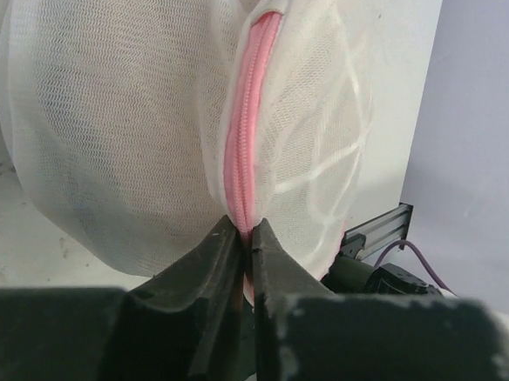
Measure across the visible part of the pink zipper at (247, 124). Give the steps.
Real size ≈ 6.8 cm
Edge pixels: (234, 224), (262, 14)
Size in pixels = √((262 − 234)² + (224 − 14)²) = 212 px
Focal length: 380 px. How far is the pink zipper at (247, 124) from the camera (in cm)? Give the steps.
Distance = focal length × real size / size in pixels = 380 × 6.8 / 212 = 12.2 cm
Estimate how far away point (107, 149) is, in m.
0.14
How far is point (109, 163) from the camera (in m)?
0.14
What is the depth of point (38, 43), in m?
0.13
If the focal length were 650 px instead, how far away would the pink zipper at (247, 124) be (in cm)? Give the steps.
Distance = focal length × real size / size in pixels = 650 × 6.8 / 212 = 20.8 cm
